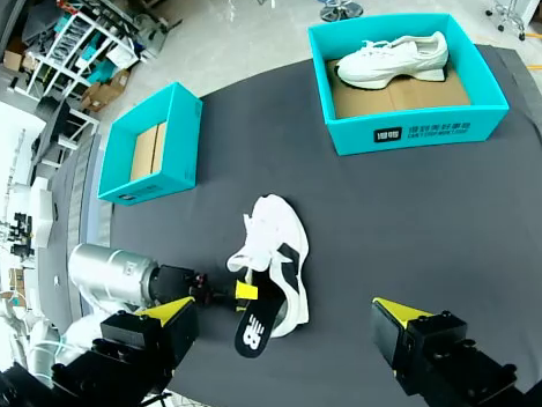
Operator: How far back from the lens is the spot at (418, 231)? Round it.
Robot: The spot at (418, 231) sits about 42 centimetres away.
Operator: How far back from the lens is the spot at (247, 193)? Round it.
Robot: The spot at (247, 193) sits about 59 centimetres away.
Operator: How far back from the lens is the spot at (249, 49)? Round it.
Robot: The spot at (249, 49) sits about 186 centimetres away.
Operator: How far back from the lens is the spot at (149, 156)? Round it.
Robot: The spot at (149, 156) sits about 79 centimetres away.
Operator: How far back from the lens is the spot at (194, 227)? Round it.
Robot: The spot at (194, 227) sits about 64 centimetres away.
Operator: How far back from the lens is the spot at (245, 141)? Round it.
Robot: The spot at (245, 141) sits about 63 centimetres away.
